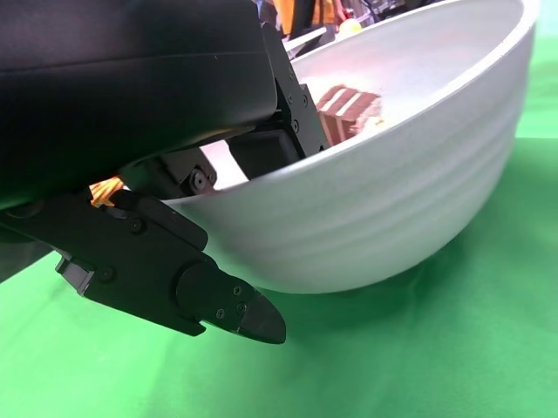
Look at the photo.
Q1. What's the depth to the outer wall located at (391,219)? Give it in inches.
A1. 4.7 inches

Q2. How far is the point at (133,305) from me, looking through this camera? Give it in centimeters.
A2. 7.2 centimeters

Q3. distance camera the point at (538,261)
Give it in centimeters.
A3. 15.8 centimeters

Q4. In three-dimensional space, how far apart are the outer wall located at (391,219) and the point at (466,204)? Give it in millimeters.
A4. 36 millimeters

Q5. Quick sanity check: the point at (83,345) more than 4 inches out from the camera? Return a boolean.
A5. true

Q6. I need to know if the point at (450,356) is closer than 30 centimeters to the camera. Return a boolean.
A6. true

